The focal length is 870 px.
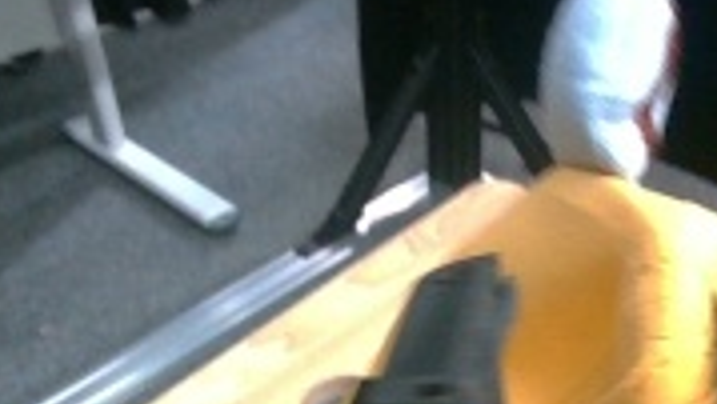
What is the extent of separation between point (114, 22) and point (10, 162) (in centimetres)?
62.9

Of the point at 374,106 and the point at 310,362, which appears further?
the point at 374,106

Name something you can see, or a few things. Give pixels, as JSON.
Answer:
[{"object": "blue ear", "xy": [606, 62]}]

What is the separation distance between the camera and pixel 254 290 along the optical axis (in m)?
1.537

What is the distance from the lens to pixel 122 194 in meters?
1.831

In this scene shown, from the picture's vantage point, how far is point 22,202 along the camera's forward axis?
1.830 m

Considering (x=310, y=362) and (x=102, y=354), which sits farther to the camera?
(x=102, y=354)

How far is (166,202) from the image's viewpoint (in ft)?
5.869

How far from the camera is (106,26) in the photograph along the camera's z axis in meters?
2.448

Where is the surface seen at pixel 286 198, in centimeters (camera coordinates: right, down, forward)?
(-13.2, -0.4, 179.5)

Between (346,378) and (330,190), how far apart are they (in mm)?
1300

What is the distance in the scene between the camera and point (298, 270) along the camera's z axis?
157.9 centimetres

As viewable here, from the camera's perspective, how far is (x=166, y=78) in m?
2.239

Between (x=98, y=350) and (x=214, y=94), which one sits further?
(x=214, y=94)

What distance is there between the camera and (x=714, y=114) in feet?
4.276

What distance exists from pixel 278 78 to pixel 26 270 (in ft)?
2.660

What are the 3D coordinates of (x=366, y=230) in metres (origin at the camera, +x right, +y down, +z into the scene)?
(0.021, 0.054, 1.657)

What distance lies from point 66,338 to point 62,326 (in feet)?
0.108
